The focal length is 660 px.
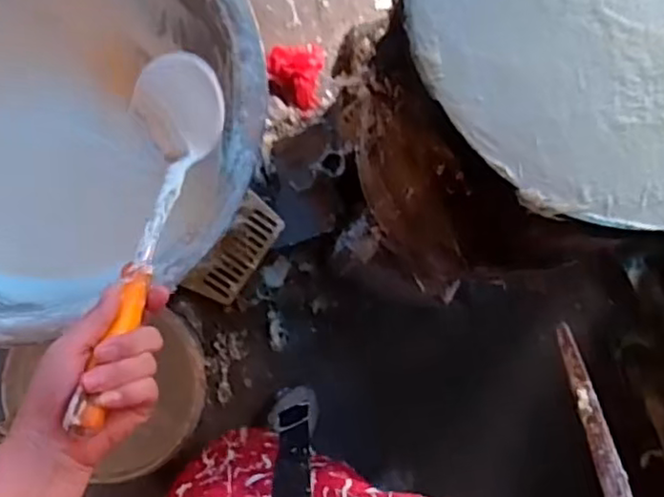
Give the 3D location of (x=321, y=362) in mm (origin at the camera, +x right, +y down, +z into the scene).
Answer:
(-25, 244, 1357)

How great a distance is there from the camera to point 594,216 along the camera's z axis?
546 mm

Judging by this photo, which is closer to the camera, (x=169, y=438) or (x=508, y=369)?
(x=169, y=438)

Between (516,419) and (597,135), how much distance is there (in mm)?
1000

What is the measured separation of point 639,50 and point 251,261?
47.5 centimetres

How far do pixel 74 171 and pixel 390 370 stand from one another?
79.8 cm

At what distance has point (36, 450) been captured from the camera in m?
0.409

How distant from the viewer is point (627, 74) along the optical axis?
0.553 m

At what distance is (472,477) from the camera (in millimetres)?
1413

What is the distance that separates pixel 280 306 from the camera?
1343 mm

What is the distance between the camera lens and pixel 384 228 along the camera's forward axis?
0.912 metres

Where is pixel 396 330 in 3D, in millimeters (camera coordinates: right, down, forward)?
(139, 188, 1439)

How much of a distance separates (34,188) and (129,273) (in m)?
0.522

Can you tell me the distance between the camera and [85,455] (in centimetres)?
42.1

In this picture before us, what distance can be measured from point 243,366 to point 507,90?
0.915 m

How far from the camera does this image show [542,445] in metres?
1.384

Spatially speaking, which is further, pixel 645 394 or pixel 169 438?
pixel 645 394

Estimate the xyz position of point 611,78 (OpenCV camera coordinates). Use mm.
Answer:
(223, -133, 551)

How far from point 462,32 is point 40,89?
0.597 meters

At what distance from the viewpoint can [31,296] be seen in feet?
2.499
